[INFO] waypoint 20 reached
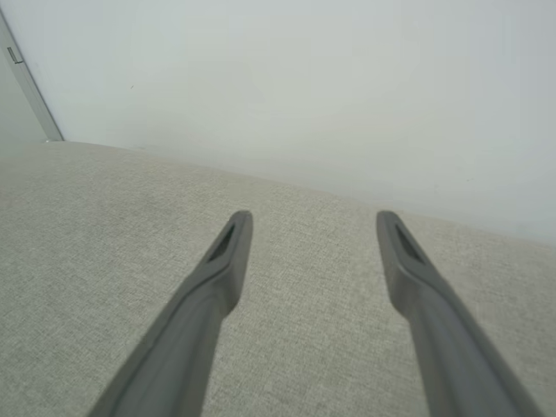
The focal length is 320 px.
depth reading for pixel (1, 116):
767 millimeters
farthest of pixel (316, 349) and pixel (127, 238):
pixel (127, 238)
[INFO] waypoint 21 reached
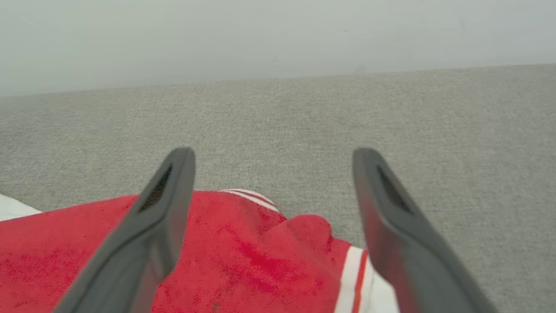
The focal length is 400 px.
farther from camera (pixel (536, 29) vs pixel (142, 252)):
pixel (536, 29)
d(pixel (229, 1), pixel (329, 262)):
441 millimeters
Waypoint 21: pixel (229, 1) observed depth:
565 millimeters
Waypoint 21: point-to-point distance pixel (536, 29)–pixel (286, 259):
536 millimeters
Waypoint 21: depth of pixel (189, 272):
249 millimeters
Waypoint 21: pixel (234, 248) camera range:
258 millimeters
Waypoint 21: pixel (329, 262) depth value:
247 millimeters
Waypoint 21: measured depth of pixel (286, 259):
243 millimeters
